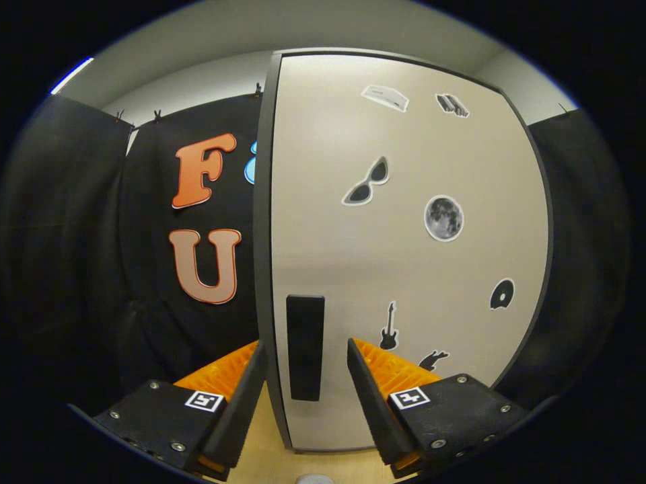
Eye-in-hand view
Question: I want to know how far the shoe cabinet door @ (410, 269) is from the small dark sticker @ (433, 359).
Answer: 131 mm

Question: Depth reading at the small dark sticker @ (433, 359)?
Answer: 191 mm

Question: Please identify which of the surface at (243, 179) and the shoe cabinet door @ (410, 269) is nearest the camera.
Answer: The shoe cabinet door @ (410, 269)

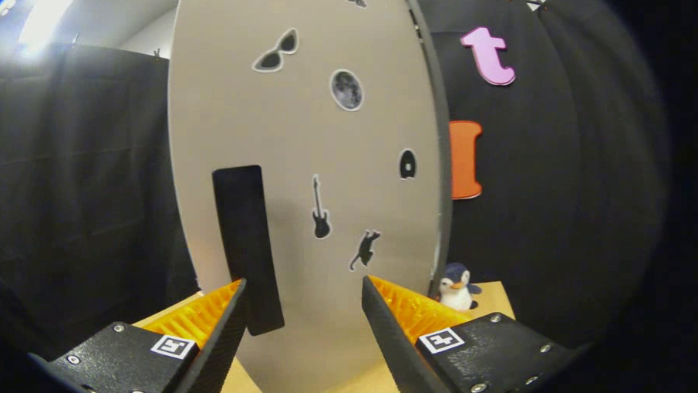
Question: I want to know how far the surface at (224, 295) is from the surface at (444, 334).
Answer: 116 mm

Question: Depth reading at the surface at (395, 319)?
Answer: 103 mm

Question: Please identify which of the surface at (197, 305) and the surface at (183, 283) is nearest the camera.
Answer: The surface at (197, 305)

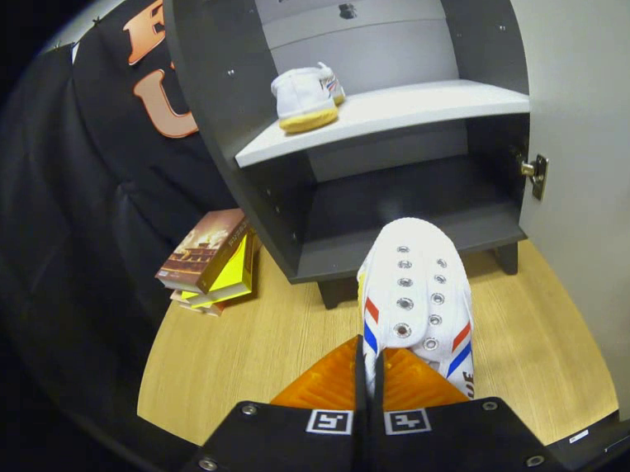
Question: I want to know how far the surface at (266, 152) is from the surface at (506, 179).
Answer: 348 mm

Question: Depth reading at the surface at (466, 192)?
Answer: 392 mm

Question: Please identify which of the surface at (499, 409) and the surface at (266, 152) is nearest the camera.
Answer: The surface at (499, 409)

